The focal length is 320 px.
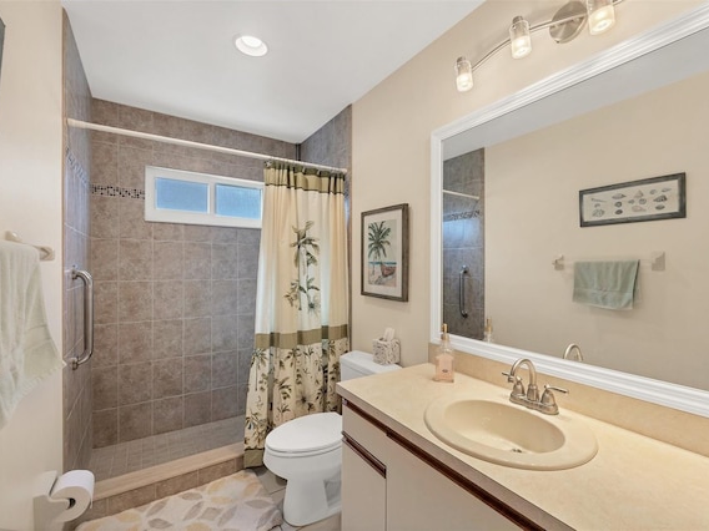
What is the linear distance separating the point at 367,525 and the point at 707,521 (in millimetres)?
977

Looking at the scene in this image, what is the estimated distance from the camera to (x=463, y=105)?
1.49m

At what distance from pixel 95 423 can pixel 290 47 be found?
2817 mm

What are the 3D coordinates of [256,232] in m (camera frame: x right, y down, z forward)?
(-0.87, -0.30, 2.94)

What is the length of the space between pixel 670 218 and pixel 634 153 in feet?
0.76

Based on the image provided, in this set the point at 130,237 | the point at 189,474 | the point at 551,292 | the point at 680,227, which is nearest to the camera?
the point at 680,227

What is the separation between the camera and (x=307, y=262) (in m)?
2.27

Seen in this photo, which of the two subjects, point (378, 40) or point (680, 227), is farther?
point (378, 40)

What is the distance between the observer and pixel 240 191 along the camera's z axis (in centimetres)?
293

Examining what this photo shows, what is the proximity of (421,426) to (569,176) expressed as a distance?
102 cm

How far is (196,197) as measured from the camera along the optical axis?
9.04 ft

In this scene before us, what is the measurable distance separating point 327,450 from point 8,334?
4.46ft

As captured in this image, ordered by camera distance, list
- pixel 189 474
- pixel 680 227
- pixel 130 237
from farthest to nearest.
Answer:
pixel 130 237 → pixel 189 474 → pixel 680 227

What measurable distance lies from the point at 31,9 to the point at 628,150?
203cm

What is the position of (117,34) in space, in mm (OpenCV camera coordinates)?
(-1204, -1187, 1726)

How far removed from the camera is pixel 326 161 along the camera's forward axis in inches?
106

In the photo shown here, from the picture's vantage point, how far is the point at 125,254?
2.48 meters

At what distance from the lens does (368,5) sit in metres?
1.46

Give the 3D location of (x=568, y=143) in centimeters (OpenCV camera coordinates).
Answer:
(79, -45, 115)

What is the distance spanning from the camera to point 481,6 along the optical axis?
140 cm

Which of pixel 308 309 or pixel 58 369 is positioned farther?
pixel 308 309

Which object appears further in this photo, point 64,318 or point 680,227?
point 64,318

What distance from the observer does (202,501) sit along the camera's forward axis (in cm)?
191
